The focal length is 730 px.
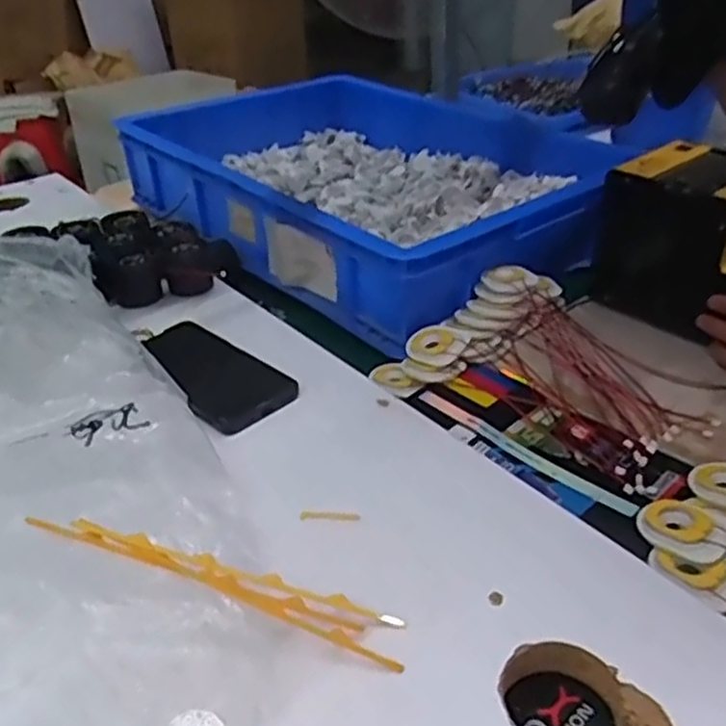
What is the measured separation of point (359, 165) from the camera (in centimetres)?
113.1

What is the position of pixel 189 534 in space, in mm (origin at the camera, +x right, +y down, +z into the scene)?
(-101, 100, 425)

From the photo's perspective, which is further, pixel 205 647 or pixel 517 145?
pixel 517 145

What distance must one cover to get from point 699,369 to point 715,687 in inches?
14.12

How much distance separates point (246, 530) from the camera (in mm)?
454

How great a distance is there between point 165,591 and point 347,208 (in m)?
0.680

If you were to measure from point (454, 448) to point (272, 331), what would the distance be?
0.772 ft

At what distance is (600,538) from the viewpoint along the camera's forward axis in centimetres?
46.2

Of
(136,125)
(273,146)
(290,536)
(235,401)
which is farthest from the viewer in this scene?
(273,146)

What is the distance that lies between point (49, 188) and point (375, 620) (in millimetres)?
940

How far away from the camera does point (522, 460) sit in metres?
0.578

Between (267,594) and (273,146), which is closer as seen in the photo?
(267,594)

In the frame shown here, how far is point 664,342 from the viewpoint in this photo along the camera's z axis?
71.6cm

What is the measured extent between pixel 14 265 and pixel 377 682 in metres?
0.491

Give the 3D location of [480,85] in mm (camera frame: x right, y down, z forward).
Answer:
(228, -538, 1420)

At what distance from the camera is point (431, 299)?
72.6 centimetres

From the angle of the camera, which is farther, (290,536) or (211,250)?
(211,250)

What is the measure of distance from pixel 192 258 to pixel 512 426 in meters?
0.390

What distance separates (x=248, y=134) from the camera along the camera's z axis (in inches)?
44.97

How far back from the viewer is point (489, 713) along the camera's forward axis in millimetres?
365

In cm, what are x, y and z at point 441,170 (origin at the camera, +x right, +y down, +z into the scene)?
(11.0, -27.0, 103.0)

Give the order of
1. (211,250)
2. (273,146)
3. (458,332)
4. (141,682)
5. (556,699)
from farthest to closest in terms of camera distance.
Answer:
1. (273,146)
2. (211,250)
3. (458,332)
4. (556,699)
5. (141,682)

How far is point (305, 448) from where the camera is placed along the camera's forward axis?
55.0 cm
